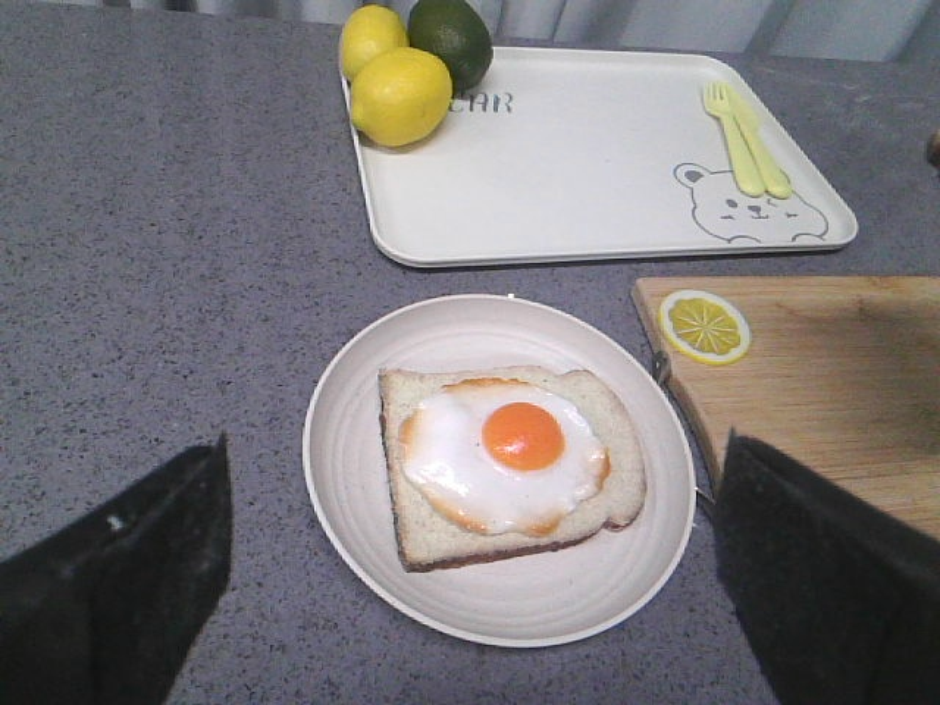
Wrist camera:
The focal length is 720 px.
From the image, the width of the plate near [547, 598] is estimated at 195 millimetres.
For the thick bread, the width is 134 millimetres.
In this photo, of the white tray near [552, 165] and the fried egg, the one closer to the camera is the fried egg.
